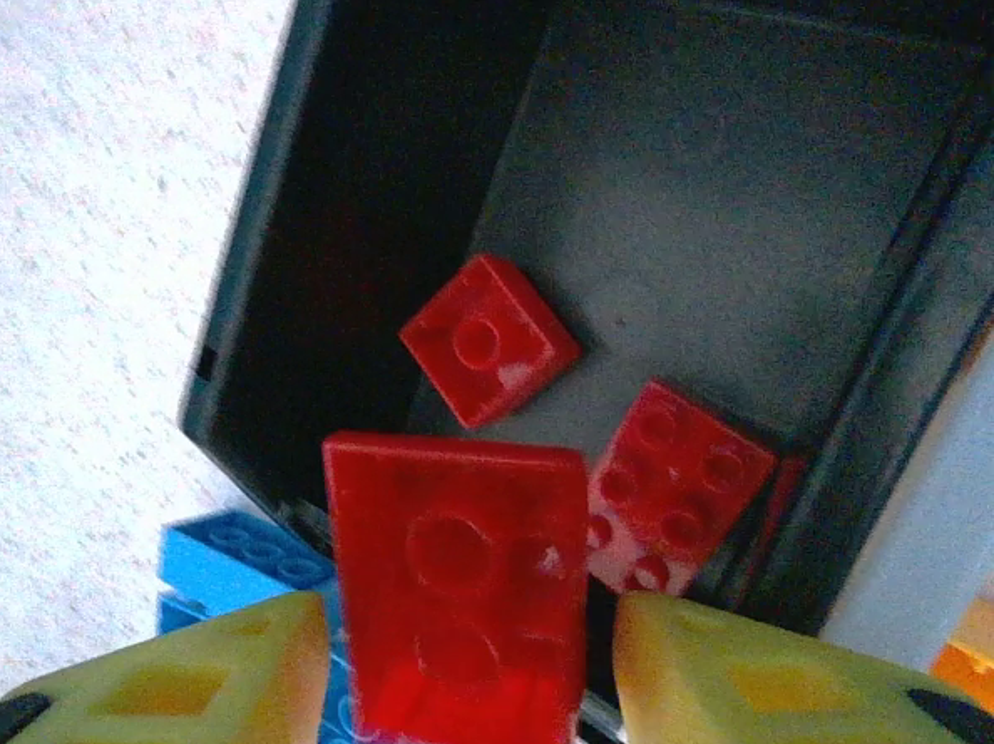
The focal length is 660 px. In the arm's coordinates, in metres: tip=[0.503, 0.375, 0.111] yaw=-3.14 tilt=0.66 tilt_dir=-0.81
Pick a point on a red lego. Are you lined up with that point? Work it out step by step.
Red lego: at (457, 577)
Spot straight below the gripper: (470, 624)
Offset right in the picture ≈ 0.002 m
Offset up in the picture ≈ 0.009 m
Picture right, in the arm's axes = (cos(yaw), sin(yaw)) = (cos(-3.14), sin(-3.14)) = (-1.000, -0.002)
Picture up, in the arm's axes = (-sin(yaw), cos(yaw)) = (0.002, -1.000)
Move = offset right × picture right + offset up × picture up = 0.002 × (-1.000, -0.002) + 0.009 × (0.002, -1.000) = (-0.002, -0.009) m
Target = tip + move = (0.503, 0.375) + (-0.002, -0.009) = (0.501, 0.366) m
Length of the move = √((-0.002)² + (-0.009)²) = 0.009 m
Lined up (within 0.02 m)? 0.009 < 0.02, so yes
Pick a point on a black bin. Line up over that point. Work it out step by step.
Black bin: at (710, 174)
Spot straight below the gripper: (470, 624)
Offset right in the picture ≈ 0.022 m
Offset up in the picture ≈ 0.085 m
Picture right, in the arm's axes = (cos(yaw), sin(yaw)) = (cos(-3.14), sin(-3.14)) = (-1.000, -0.002)
Picture up, in the arm's axes = (-sin(yaw), cos(yaw)) = (0.002, -1.000)
Move = offset right × picture right + offset up × picture up = 0.022 × (-1.000, -0.002) + 0.085 × (0.002, -1.000) = (-0.022, -0.085) m
Target = tip + move = (0.503, 0.375) + (-0.022, -0.085) = (0.481, 0.290) m
Length of the move = √((-0.022)² + (-0.085)²) = 0.088 m
Already lined up (within 0.02 m)? 0.088 ≥ 0.02, so no
